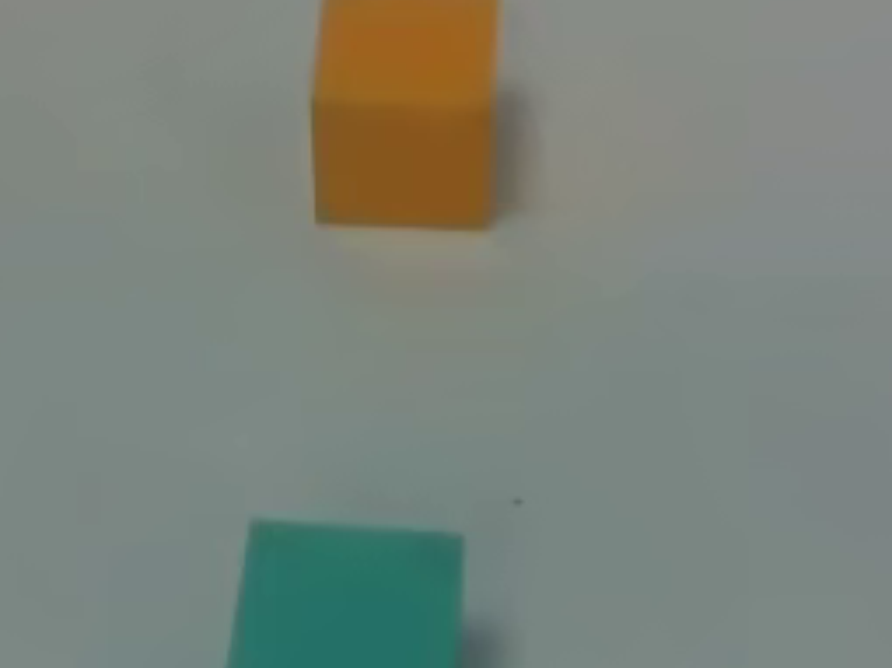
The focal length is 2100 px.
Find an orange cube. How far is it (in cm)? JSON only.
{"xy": [407, 106], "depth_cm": 45.5}
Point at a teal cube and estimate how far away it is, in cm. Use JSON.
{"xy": [348, 666], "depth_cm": 37.0}
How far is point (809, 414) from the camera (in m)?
0.447
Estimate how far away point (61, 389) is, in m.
0.461
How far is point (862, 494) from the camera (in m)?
0.433
